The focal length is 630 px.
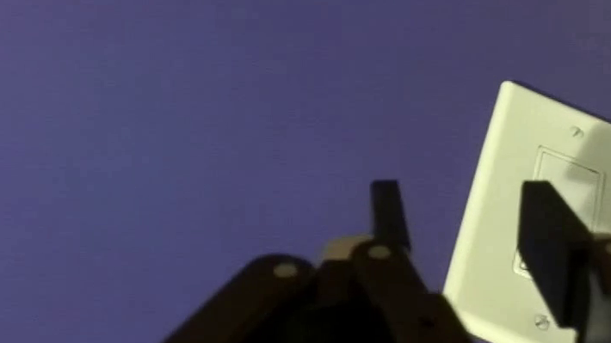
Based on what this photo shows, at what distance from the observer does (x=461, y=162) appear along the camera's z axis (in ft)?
0.919

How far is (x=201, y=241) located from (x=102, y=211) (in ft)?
0.130

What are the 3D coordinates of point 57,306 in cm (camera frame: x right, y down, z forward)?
(-8.8, 4.8, 23.2)

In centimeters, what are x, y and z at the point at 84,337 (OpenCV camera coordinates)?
(-7.7, 5.8, 22.9)

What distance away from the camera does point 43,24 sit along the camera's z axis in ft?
0.923

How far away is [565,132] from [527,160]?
0.028m

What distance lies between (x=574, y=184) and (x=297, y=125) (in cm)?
12.8

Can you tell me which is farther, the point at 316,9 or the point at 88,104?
the point at 316,9

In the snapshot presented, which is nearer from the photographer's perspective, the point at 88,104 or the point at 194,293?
the point at 194,293

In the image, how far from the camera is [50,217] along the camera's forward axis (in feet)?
0.804

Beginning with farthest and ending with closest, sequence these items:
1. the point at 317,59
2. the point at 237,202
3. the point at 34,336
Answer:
1. the point at 317,59
2. the point at 237,202
3. the point at 34,336

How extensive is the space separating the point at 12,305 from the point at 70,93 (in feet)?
0.292

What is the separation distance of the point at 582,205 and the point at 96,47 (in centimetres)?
22.5

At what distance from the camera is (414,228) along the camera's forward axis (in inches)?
10.37

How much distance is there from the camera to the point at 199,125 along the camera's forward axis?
0.271 m

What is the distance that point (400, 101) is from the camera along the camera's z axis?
29.0 cm

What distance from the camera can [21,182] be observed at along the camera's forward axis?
0.818 feet

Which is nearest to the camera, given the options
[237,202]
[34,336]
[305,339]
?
[305,339]

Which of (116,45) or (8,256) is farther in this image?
(116,45)

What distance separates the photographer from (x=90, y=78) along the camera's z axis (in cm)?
27.3

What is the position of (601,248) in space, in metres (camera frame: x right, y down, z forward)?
(0.060, 0.016, 0.125)

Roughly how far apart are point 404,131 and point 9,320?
0.172 meters

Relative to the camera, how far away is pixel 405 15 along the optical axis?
0.311 metres
